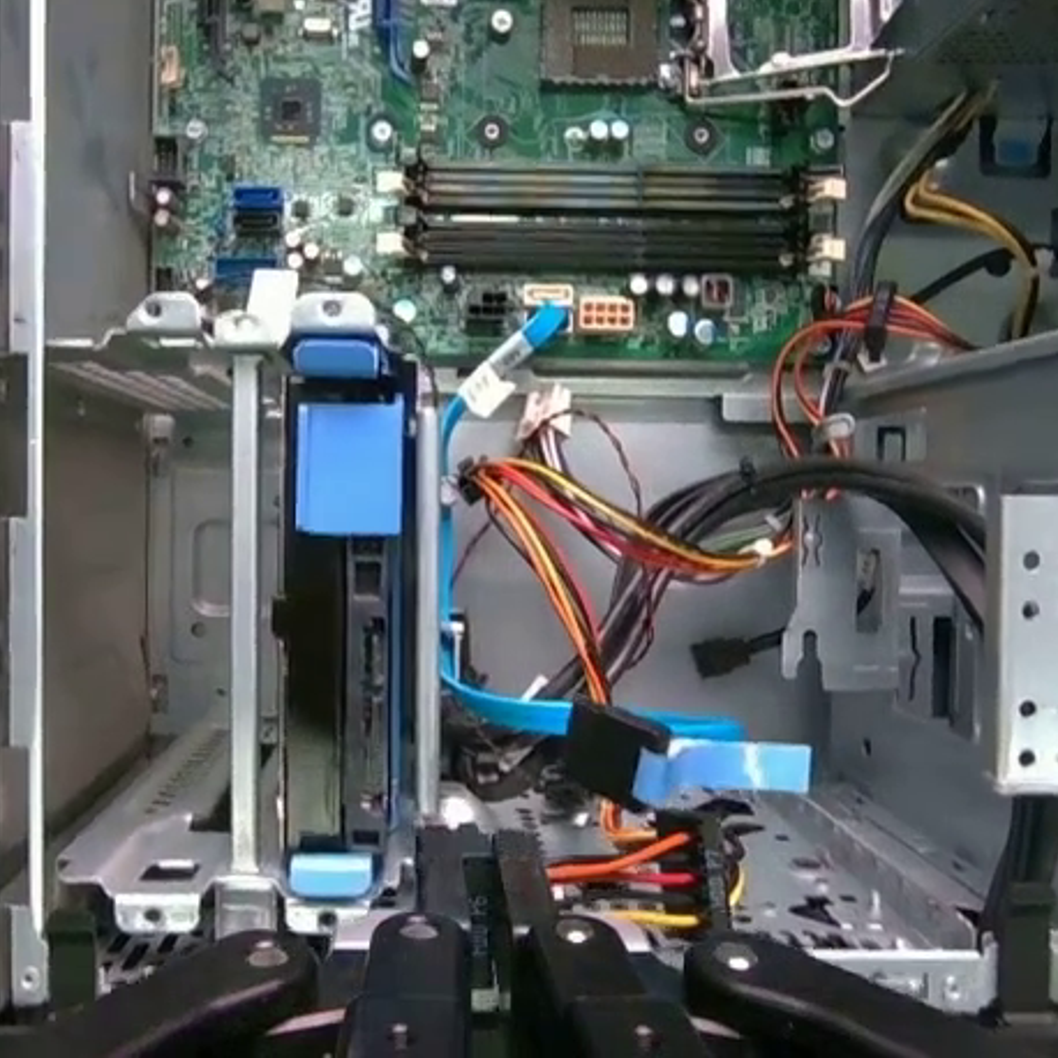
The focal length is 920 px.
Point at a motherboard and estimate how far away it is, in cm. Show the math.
Location: (453, 135)
Opposite edges: (155, 157), (837, 157)
Size in pixels = 837 − 155 = 682 px
Real size ≈ 24.4 cm
Distance from the camera = focal length × real size ÷ size in pixels = 920 × 24.4 ÷ 682 = 32.9 cm
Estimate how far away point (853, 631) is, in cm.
28.9
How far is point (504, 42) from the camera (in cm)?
32.7
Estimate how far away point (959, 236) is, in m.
0.34
